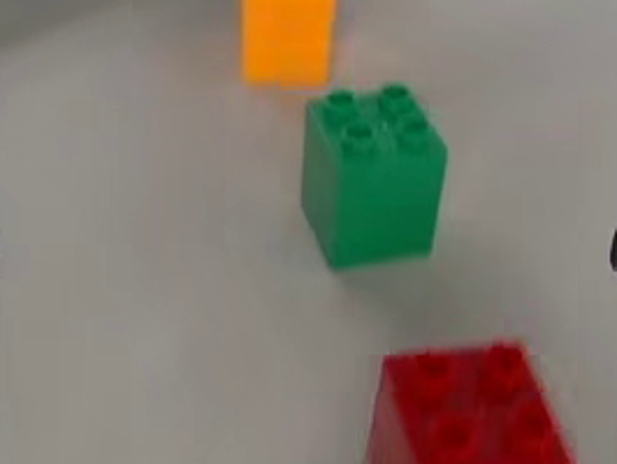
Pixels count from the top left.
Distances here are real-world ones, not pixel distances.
So how far is pixel x=221, y=42 from pixel x=158, y=228? Roughly is fine.

10 centimeters

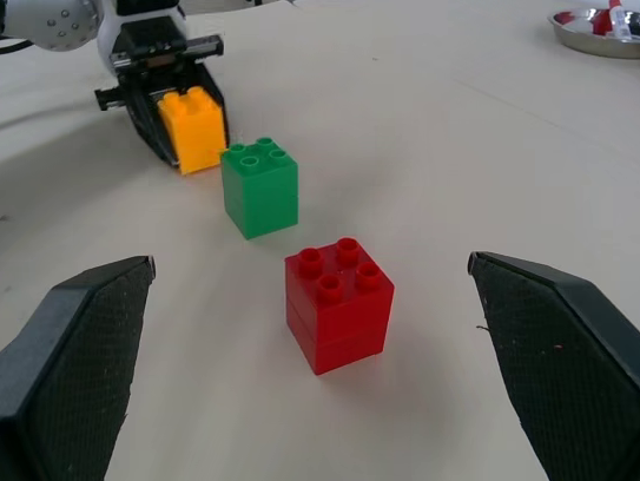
So how far is pixel x=290, y=179 from pixel x=34, y=107? Roughly is fine.

26 centimeters

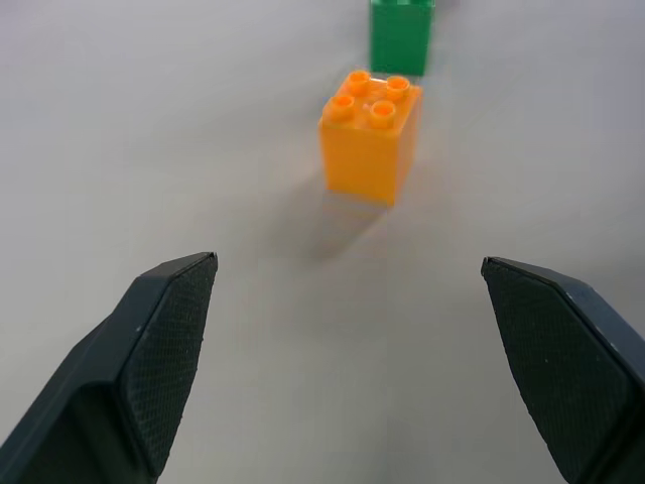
So how far is pixel x=156, y=388 from pixel x=387, y=254? Roughly is fine.

11 centimeters

